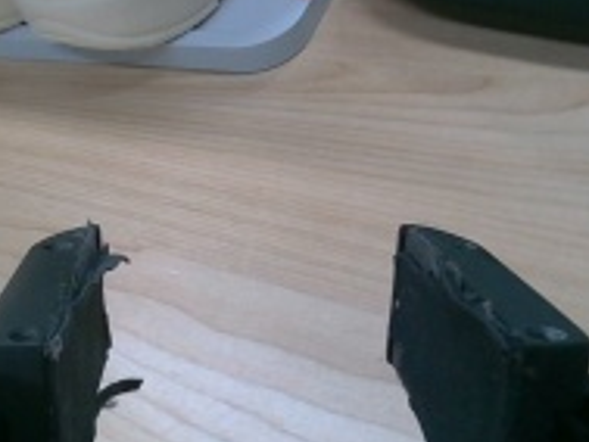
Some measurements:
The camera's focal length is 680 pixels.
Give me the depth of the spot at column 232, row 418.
About 0.178 m
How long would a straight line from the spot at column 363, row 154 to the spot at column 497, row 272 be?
About 0.140 m
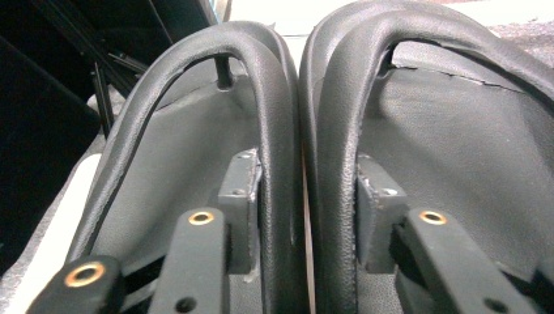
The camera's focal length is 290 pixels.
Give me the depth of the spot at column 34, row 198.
About 0.963 m
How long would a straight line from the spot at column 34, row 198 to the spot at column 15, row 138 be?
About 0.213 m
